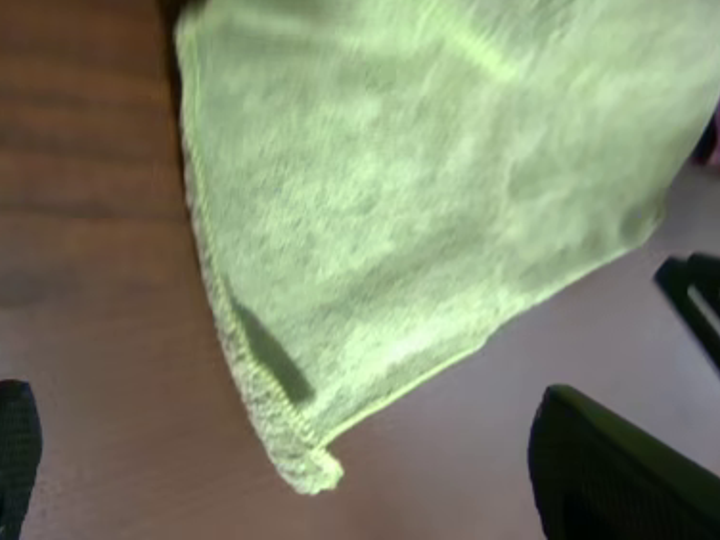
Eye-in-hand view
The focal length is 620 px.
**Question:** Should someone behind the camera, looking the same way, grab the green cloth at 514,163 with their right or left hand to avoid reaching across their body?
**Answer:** right

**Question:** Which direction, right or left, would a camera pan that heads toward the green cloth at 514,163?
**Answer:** right

